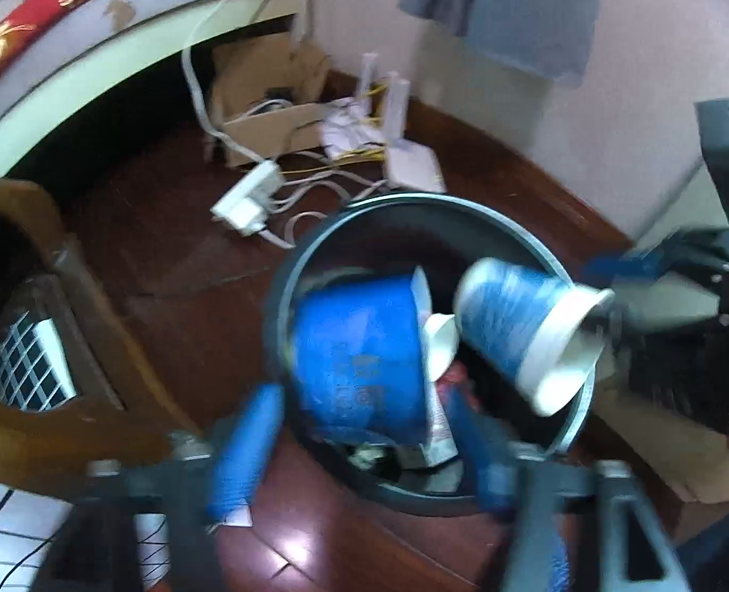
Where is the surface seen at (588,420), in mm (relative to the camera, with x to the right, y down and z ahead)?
(376, 203, 419)

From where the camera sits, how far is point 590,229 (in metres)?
0.58

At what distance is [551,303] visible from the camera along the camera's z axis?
14.0 centimetres

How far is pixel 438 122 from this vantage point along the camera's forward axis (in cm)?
66.3

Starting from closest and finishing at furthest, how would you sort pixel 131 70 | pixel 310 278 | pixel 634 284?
1. pixel 634 284
2. pixel 310 278
3. pixel 131 70

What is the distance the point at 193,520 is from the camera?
0.05 meters

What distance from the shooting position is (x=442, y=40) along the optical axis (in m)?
0.51

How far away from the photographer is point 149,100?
564mm

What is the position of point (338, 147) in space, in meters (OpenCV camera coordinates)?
(-0.052, -0.309, 0.624)

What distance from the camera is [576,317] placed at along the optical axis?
127 millimetres

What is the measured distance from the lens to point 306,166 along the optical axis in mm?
613

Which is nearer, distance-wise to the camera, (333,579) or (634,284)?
(634,284)

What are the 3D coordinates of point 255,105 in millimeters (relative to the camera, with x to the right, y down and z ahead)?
(-270, -484, 684)

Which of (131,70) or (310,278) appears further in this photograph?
(131,70)

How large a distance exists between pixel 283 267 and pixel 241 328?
0.888ft

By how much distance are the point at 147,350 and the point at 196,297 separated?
119mm

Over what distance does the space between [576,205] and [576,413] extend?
0.57 meters

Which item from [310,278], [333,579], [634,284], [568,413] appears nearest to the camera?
[634,284]

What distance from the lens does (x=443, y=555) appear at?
322 millimetres

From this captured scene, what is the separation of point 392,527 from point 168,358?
1.313 feet

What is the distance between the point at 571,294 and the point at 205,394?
1.450ft

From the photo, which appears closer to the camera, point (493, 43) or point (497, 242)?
point (497, 242)

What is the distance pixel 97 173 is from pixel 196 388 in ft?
2.27
